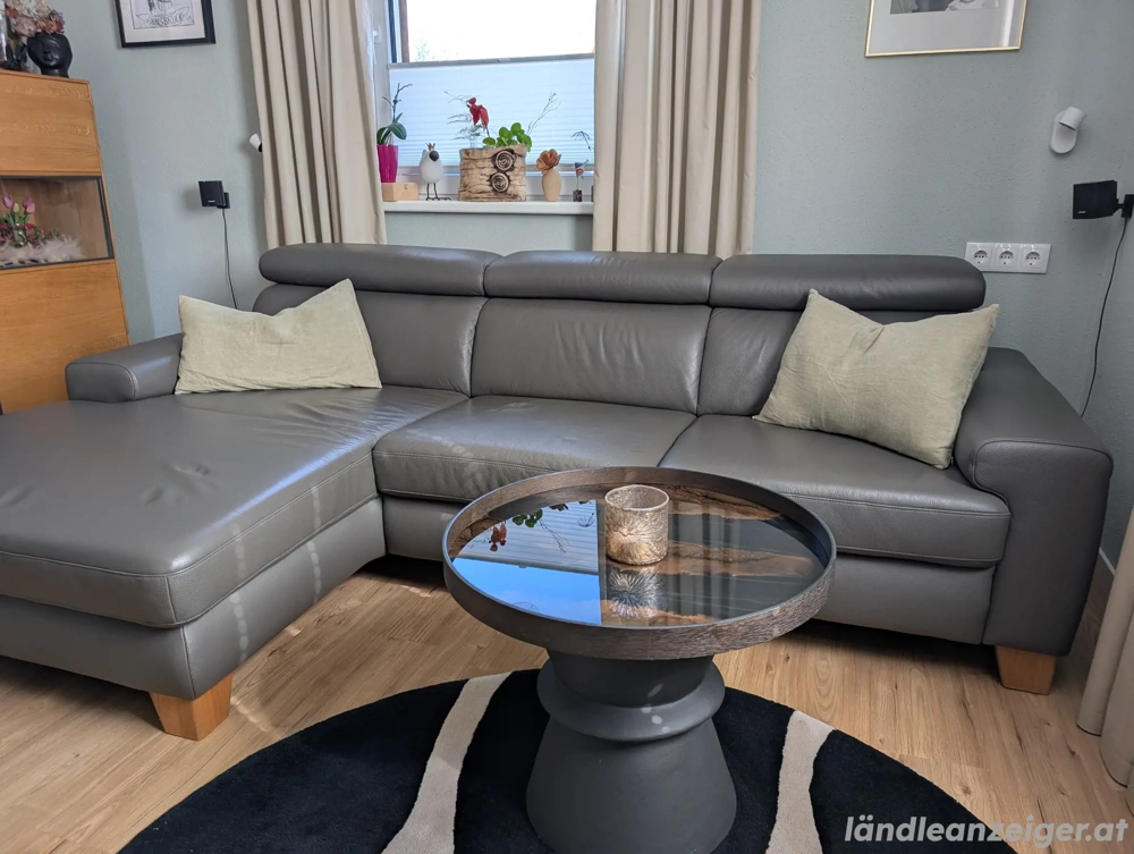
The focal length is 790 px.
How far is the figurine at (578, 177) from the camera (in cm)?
273.1
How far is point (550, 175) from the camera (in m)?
2.731
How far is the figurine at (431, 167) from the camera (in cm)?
291.2
